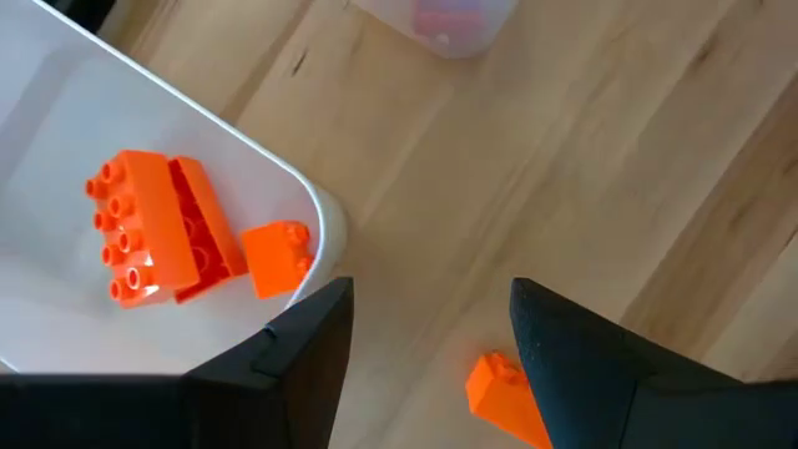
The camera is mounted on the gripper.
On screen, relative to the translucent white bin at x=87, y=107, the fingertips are lower.
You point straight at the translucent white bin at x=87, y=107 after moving 18.0cm to the left and 4.3cm up.
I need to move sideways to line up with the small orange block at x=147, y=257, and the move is 11.5cm to the left.
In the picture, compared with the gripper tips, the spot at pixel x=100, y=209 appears higher.
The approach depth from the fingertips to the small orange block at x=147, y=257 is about 5.4cm.
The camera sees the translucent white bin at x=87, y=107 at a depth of 21.6cm.
